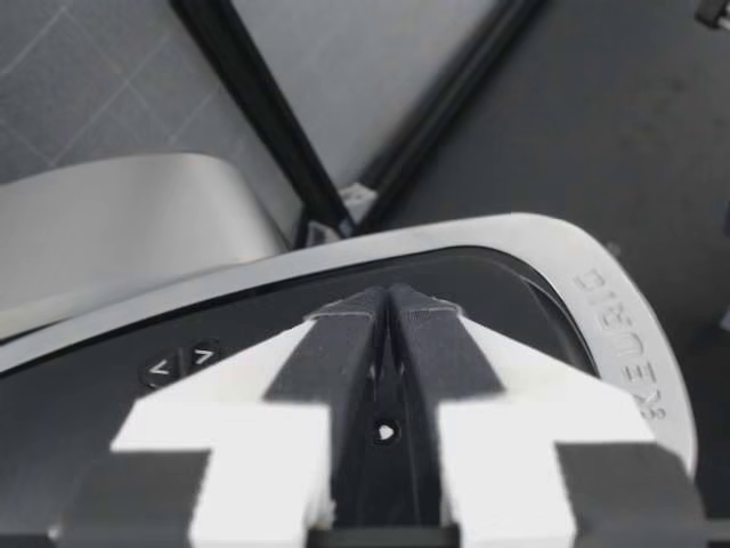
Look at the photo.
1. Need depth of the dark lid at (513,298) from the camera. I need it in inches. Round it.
~8in.
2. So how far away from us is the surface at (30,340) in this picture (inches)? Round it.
~8in.
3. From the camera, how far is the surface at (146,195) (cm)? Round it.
~24cm.
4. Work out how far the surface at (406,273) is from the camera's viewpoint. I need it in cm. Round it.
~20cm.
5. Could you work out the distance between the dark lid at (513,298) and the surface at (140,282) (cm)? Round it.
~11cm.
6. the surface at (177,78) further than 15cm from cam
Yes.
